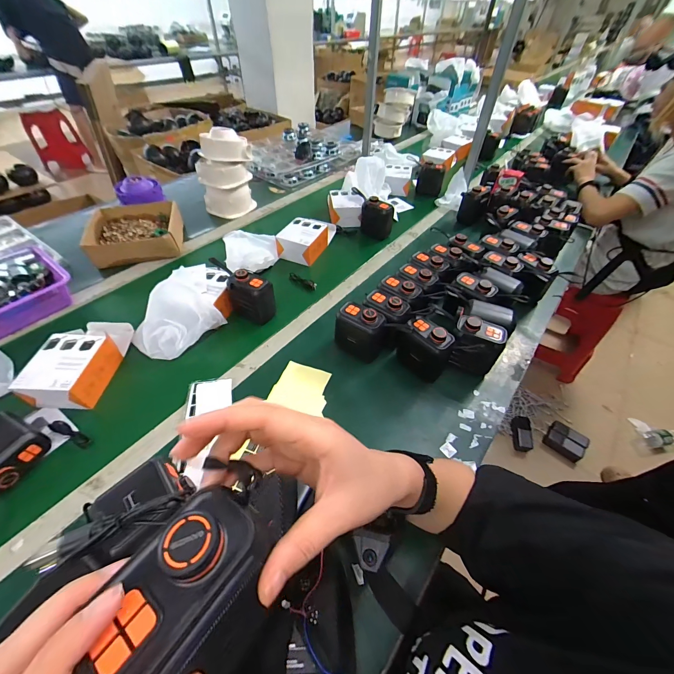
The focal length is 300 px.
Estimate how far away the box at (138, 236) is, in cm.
79.4
